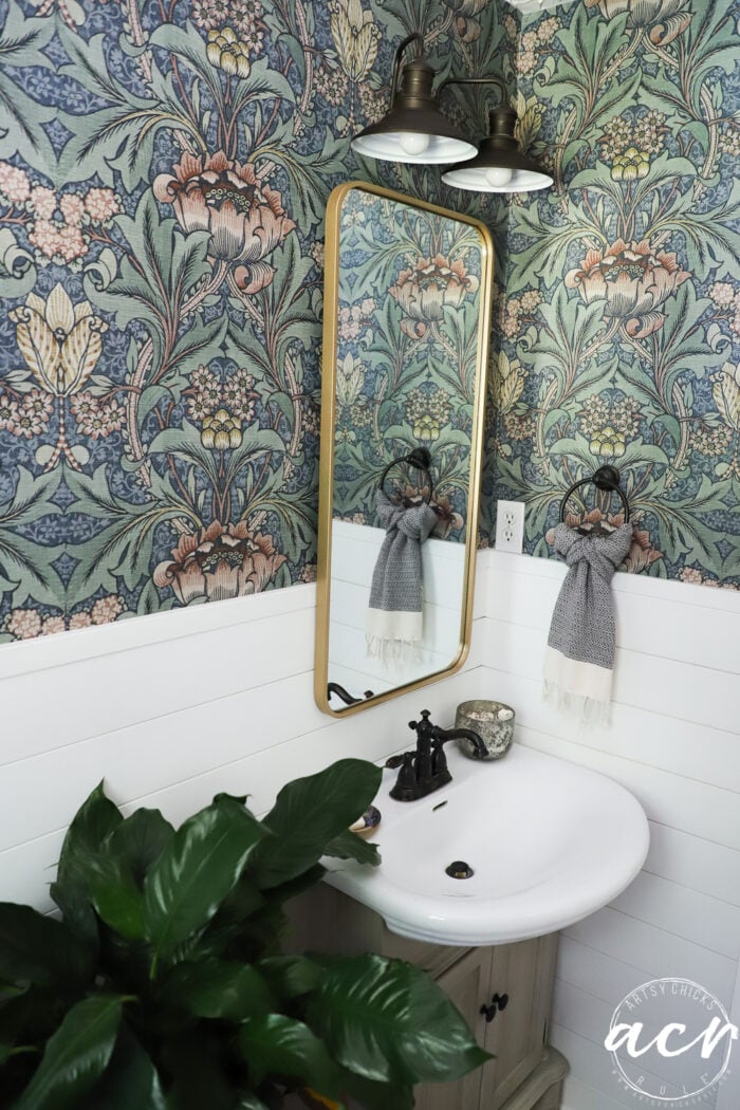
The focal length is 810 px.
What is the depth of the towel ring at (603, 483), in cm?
173.5
